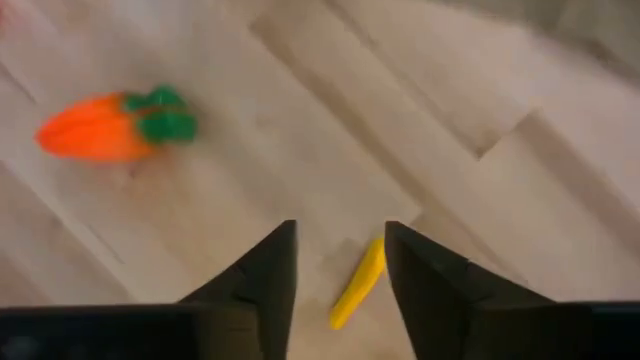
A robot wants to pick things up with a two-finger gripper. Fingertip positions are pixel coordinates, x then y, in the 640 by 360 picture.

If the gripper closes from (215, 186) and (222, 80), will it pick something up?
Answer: No

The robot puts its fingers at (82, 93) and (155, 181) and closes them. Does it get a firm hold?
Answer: Yes

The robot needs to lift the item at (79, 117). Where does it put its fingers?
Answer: [[122, 84], [136, 177]]

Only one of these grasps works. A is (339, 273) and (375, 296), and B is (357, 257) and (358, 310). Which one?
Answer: A

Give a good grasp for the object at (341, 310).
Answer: [[333, 273], [382, 299]]

